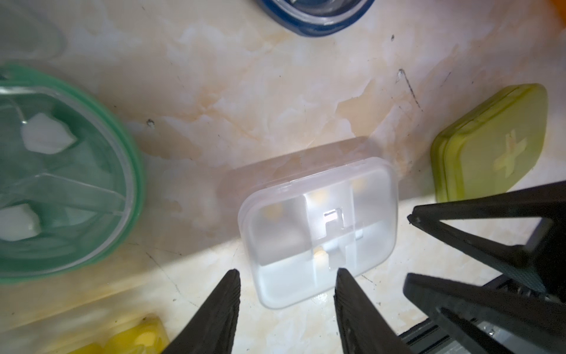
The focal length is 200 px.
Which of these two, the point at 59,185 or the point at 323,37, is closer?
the point at 59,185

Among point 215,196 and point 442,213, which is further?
point 442,213

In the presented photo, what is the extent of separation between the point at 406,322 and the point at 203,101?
26.0 centimetres

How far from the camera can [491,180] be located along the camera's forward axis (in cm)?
15.0

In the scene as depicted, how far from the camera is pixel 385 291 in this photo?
0.577 feet

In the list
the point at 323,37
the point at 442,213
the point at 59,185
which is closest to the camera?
the point at 59,185

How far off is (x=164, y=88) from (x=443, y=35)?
169 millimetres

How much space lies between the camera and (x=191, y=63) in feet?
0.286

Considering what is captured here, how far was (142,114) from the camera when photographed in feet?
0.282

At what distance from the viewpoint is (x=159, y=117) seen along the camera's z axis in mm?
88

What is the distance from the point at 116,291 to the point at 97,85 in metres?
0.093

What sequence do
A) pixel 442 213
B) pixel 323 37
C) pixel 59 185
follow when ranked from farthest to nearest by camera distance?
pixel 442 213 > pixel 323 37 > pixel 59 185

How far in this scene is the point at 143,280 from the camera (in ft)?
0.342

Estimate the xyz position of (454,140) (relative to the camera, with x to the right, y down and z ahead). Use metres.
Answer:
(0.119, -0.021, 0.138)

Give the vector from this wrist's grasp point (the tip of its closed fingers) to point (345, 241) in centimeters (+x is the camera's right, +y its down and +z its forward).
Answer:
(3.5, -1.3, 2.0)

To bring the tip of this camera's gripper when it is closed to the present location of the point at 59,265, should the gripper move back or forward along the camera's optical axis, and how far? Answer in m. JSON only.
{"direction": "back", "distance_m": 0.019}

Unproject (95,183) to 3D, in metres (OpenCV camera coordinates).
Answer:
(-0.078, 0.004, 0.081)

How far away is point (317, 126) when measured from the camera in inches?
4.52

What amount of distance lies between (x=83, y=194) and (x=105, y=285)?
48 mm

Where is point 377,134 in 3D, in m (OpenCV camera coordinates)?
(0.061, -0.024, 0.130)

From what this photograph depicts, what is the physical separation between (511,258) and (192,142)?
197mm

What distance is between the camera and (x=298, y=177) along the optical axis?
0.390 ft

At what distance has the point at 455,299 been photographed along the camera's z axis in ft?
0.285

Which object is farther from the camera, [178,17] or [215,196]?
[215,196]

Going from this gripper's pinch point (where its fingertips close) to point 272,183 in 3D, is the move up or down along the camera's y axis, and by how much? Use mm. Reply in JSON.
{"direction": "up", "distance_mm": 44}

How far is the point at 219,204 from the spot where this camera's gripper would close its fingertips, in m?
0.050

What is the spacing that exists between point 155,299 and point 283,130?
0.112m
